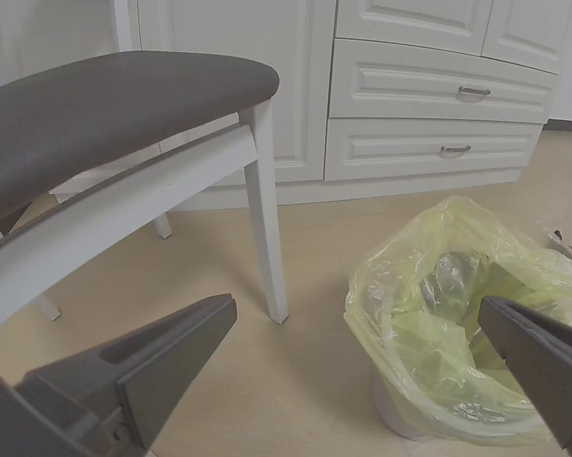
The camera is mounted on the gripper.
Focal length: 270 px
Would you say the point at (x=136, y=181) or the point at (x=331, y=170) is farther from the camera?
the point at (x=331, y=170)
Given the point at (x=515, y=172) and the point at (x=540, y=139), return the one closer to the camera.
the point at (x=515, y=172)
Could you tell me how far apart the point at (x=430, y=382) and the point at (x=540, y=139) really are?
1.773 meters
I'd like the distance from the camera to the point at (x=345, y=276).
0.582 meters
Along the viewing direction, how far away is the point at (x=357, y=323)?
0.224 meters
Tell me how far into the scene the point at (x=430, y=382) sits, measured from the camera.
0.194 meters
Give me the direct distance from the point at (x=357, y=323) to the point at (x=136, y=181).
0.203 meters
